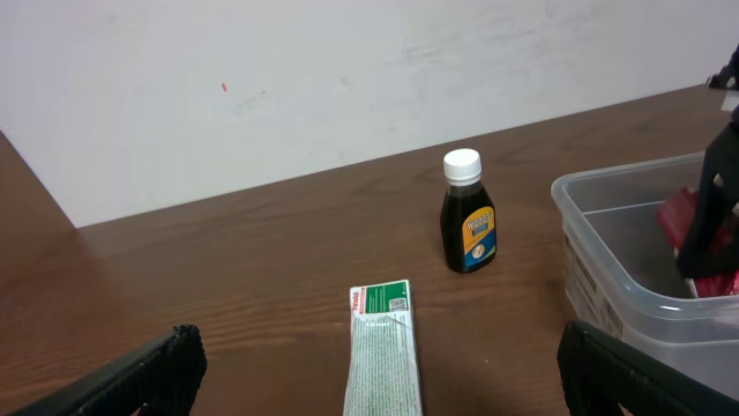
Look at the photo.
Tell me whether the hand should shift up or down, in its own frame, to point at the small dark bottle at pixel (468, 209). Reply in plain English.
In the tool frame, pointing straight at the small dark bottle at pixel (468, 209) requires the gripper to move down.

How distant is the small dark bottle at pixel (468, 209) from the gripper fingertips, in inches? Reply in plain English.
The separation between the fingertips and the small dark bottle at pixel (468, 209) measures 9.3 in.

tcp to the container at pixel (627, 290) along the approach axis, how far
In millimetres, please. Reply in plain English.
The approach depth from the fingertips to the container at pixel (627, 290) is about 71 mm.

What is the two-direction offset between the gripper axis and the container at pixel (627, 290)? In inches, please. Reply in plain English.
To line the gripper up with the container at pixel (627, 290) in its own frame, it should move 4.8 in right and 1.6 in down.

